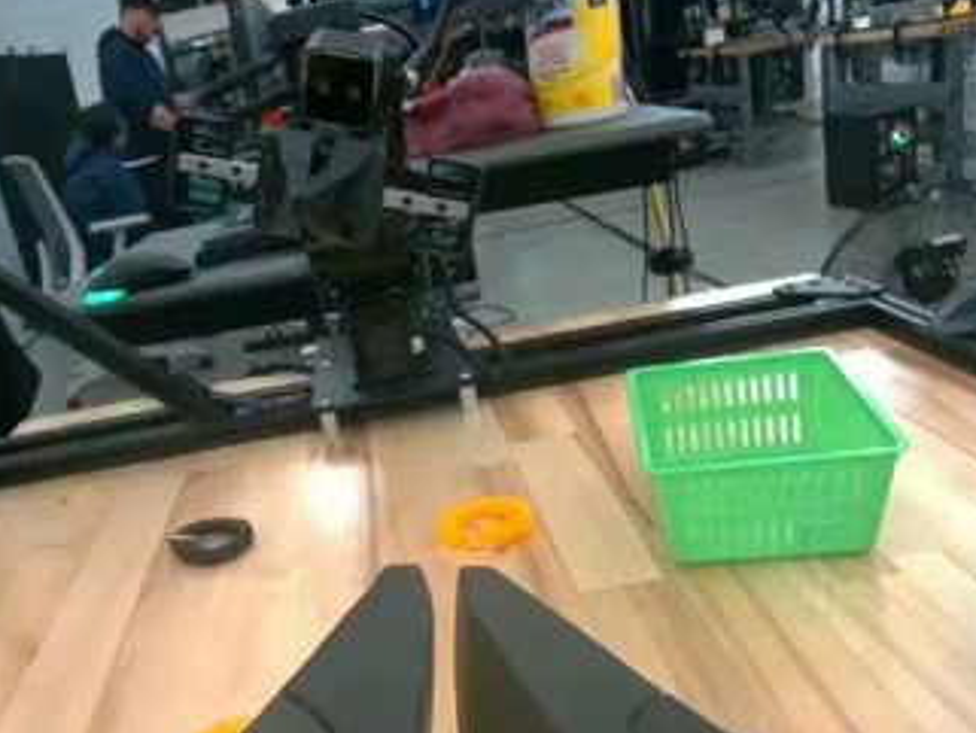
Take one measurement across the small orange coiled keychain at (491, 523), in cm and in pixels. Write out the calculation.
True span ≈ 5.4 cm
Endpoints: (439, 523), (533, 523)
Span in pixels = 533 − 439 = 94 px
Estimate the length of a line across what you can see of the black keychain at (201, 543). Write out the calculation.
True span ≈ 4.9 cm
Endpoints: (172, 547), (254, 536)
Span in pixels = √((254 − 172)² + (547 − 536)²) = 83 px
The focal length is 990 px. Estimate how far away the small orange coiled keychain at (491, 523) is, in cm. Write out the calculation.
Depth = focal length × true span / span in pixels = 990 × 5.4 / 94 = 56.9 cm
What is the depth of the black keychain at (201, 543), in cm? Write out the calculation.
Depth = focal length × true span / span in pixels = 990 × 4.9 / 83 = 58.4 cm
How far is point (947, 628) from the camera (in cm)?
39.1
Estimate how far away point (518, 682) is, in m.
0.08
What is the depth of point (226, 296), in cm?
108.9
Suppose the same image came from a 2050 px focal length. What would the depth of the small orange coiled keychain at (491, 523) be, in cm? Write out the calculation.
Depth = focal length × true span / span in pixels = 2050 × 5.4 / 94 = 117.8 cm
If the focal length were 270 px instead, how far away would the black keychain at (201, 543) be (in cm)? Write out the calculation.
Depth = focal length × true span / span in pixels = 270 × 4.9 / 83 = 15.9 cm
